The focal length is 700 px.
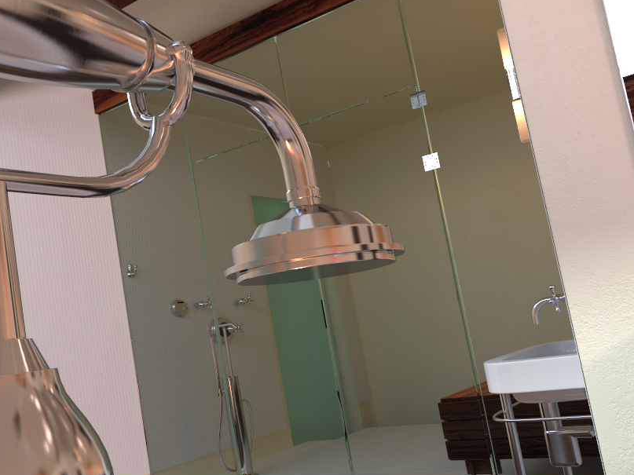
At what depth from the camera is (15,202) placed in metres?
3.63

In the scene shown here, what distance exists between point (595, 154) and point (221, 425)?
261cm

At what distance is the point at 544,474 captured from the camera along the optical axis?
265 cm

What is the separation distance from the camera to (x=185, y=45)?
0.23 m

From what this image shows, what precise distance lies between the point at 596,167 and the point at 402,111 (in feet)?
5.11

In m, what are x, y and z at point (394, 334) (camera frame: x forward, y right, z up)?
(3.03, 0.34, -0.42)

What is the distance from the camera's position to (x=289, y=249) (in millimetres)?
249

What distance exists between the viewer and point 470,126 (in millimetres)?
2864

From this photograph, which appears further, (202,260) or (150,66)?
(202,260)

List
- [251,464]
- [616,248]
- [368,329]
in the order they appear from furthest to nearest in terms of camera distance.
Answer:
[251,464], [368,329], [616,248]

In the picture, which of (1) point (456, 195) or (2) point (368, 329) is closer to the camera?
(1) point (456, 195)

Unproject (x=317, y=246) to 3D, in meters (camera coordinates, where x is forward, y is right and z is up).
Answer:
(0.25, 0.00, 0.00)

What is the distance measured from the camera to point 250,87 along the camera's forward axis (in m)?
0.26

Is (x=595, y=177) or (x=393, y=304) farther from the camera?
(x=393, y=304)

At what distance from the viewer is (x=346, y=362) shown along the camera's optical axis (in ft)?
10.4

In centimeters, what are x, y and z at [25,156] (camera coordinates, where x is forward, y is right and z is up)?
(375, -153, 42)

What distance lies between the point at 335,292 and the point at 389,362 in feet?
1.35

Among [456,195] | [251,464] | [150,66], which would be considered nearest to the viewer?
[150,66]

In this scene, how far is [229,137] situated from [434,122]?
116 centimetres

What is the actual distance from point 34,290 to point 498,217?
234 cm

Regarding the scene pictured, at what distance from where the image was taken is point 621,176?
5.04 ft

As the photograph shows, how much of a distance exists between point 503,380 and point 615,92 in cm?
79

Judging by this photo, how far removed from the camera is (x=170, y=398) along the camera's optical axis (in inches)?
150
